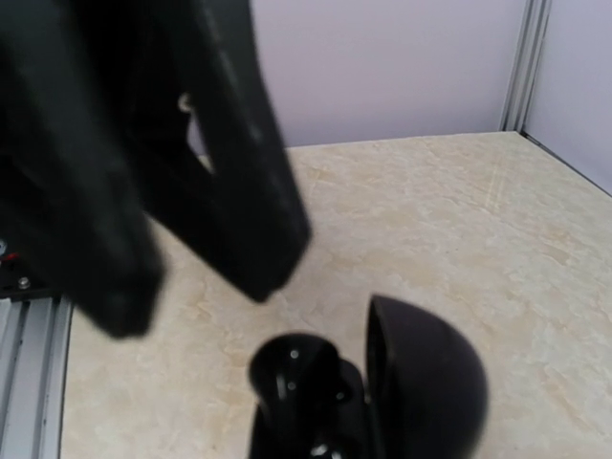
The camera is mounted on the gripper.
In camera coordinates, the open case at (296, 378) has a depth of 8.1 cm.
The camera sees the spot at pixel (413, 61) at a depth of 76.1 cm.
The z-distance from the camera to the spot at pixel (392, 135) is 82.4 cm.
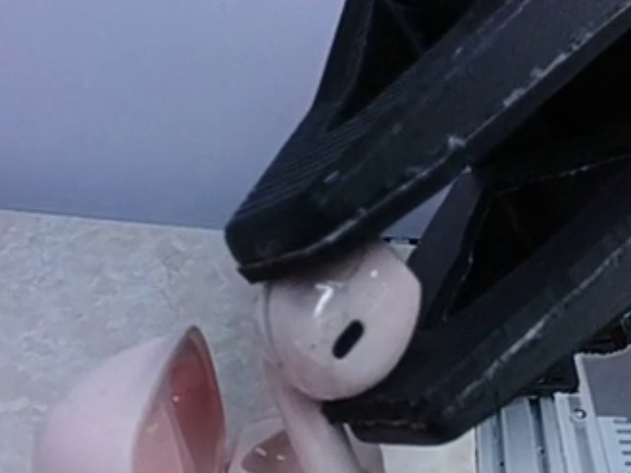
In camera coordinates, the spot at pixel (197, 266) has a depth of 65.6 cm.
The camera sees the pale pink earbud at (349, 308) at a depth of 6.4 cm.
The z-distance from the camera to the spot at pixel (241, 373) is 50.7 cm.
